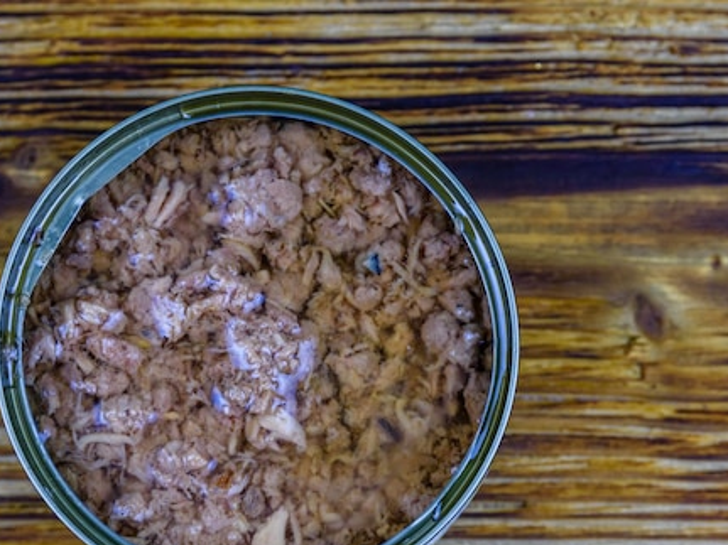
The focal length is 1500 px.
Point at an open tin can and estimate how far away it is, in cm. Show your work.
Pixel: (65, 218)
Edge pixels: (49, 188), (465, 507)
Span in the image = √((465 − 49)² + (507 − 188)²) = 524 px
True span ≈ 8.5 cm
Depth = focal length × true span / span in the image = 1500 × 8.5 / 524 = 24.3 cm
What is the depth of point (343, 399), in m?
0.249
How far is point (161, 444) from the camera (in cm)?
24.6
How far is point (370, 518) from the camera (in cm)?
25.0
